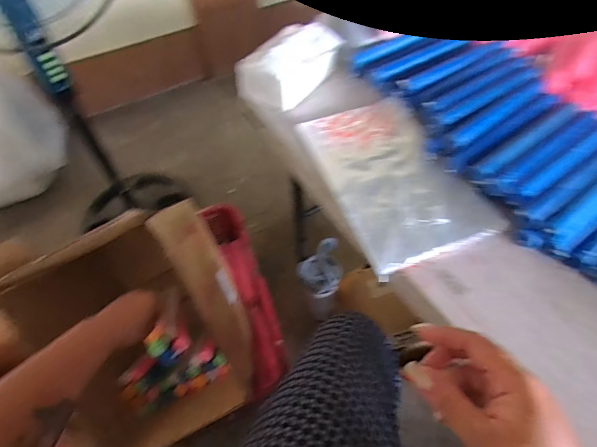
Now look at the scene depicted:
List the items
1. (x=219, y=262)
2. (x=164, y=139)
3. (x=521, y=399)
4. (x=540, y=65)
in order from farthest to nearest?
(x=164, y=139)
(x=219, y=262)
(x=540, y=65)
(x=521, y=399)

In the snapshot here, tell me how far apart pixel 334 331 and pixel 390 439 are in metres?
0.161

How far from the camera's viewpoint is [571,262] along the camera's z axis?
0.357 m

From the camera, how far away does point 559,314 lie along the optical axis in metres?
0.340

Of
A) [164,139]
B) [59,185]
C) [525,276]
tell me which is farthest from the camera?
[164,139]

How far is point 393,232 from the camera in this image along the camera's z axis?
0.398 meters

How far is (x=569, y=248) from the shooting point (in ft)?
1.173

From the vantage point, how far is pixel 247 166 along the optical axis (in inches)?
59.20

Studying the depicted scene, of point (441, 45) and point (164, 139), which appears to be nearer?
point (441, 45)

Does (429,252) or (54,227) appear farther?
(54,227)

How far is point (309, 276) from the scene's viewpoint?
916 mm

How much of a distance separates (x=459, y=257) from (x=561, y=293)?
0.097 meters

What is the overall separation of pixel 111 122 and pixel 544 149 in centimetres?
173.0

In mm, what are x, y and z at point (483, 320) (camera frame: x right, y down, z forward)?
(179, 94, 343)

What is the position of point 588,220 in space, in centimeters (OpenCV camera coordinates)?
(29.8, -0.3, 36.3)

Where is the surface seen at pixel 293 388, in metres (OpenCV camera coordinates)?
(-0.007, 0.222, 0.477)

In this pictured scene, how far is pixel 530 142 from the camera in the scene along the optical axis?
42.3cm

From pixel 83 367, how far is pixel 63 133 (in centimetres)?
133.6

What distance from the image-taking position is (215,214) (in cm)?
100.2

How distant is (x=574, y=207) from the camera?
36.8 cm

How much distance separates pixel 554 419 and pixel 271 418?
1.077 ft

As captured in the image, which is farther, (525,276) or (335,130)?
(335,130)

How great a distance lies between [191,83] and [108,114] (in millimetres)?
443
